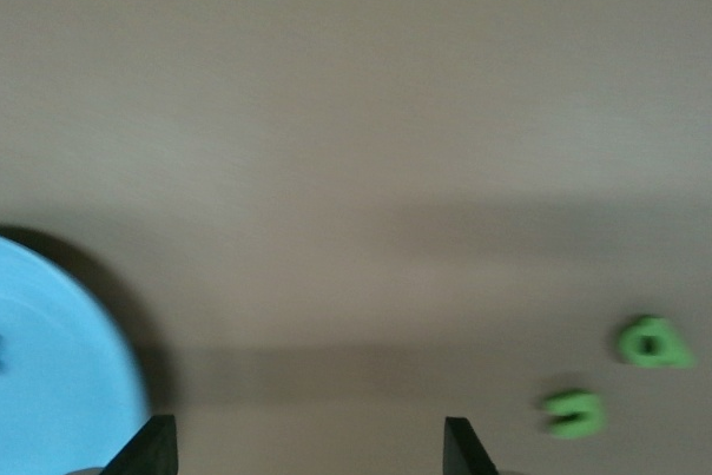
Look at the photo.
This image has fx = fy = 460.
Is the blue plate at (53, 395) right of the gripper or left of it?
With respect to the fingers, the blue plate at (53, 395) is located on the left.
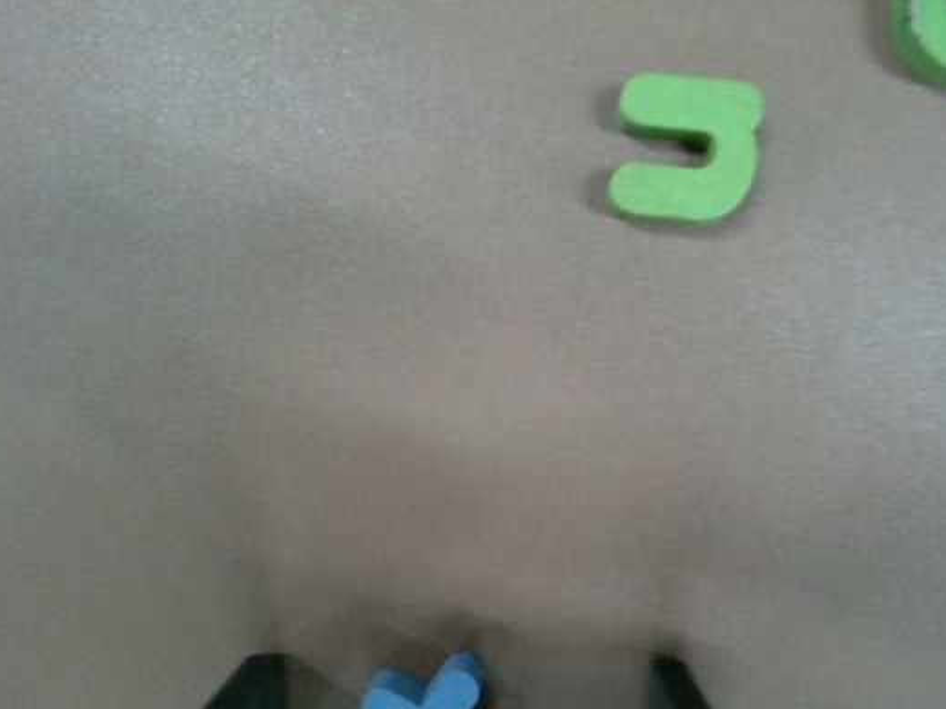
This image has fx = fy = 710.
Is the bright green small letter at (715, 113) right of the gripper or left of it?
With respect to the fingers, the bright green small letter at (715, 113) is located on the right.
